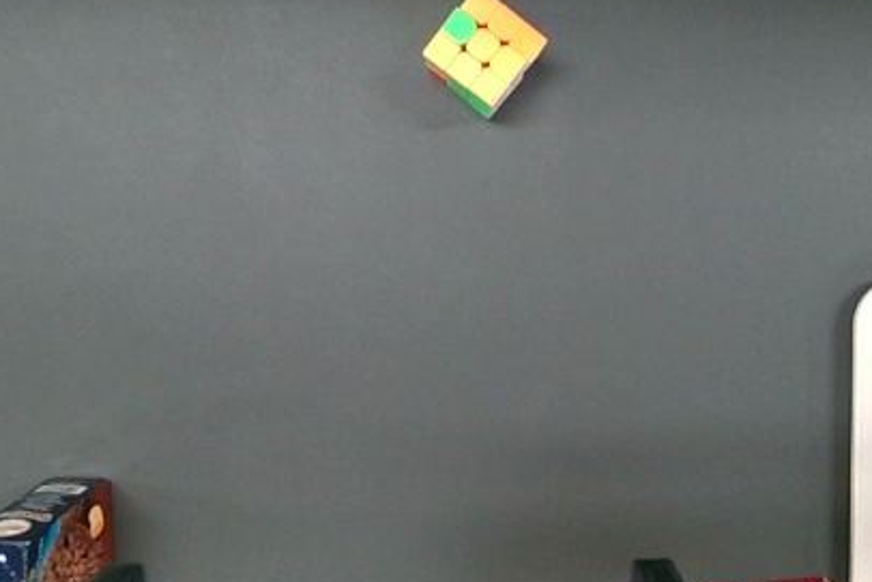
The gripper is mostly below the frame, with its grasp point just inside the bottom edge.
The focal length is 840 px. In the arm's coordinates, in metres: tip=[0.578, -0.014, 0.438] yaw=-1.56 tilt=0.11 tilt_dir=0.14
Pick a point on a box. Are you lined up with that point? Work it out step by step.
Box: at (39, 548)
Going straight down, the gripper lands at: (433, 335)
Gap right in the picture ≈ -0.243 m
Gap up in the picture ≈ -0.119 m
Picture right, in the arm's axes = (cos(yaw), sin(yaw)) = (cos(-1.56), sin(-1.56)) = (0.011, -1.000)
Picture up, in the arm's axes = (-sin(yaw), cos(yaw)) = (1.000, 0.011)
Move = gap right × picture right + gap up × picture up = -0.243 × (0.011, -1.000) + (-0.119) × (1.000, 0.011) = (-0.122, 0.242) m
New position = tip + move = (0.578, -0.014) + (-0.122, 0.242) = (0.456, 0.228) m
Length of the move = √((-0.122)² + 0.242²) = 0.271 m
Lined up (within 0.02 m)? 0.271 ≥ 0.02, so no
